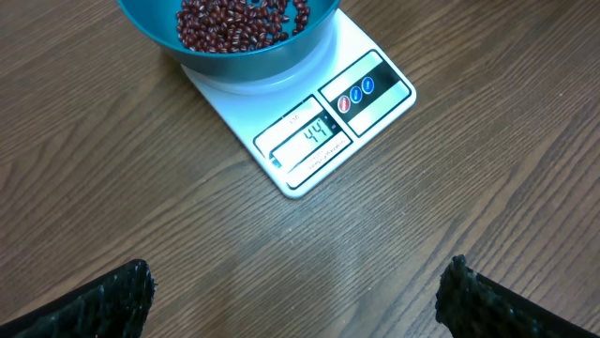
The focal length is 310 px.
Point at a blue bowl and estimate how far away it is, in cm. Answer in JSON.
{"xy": [248, 66], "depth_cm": 20.5}
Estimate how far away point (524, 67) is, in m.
0.296
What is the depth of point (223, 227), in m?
0.258
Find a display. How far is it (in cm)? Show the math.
Location: (311, 136)
Edge pixels: (279, 162), (326, 124)
Apparent size = √((326 − 279)² + (162 − 124)²) = 60 px
True size ≈ 5.2 cm
Depth = focal length × true size ÷ apparent size = 310 × 5.2 ÷ 60 = 26.9 cm
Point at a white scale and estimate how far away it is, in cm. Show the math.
Location: (305, 115)
Edge pixels: (237, 136), (364, 33)
Apparent size = √((364 − 237)² + (136 − 33)²) = 164 px
True size ≈ 15.0 cm
Depth = focal length × true size ÷ apparent size = 310 × 15.0 ÷ 164 = 28.4 cm
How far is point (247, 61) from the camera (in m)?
0.196
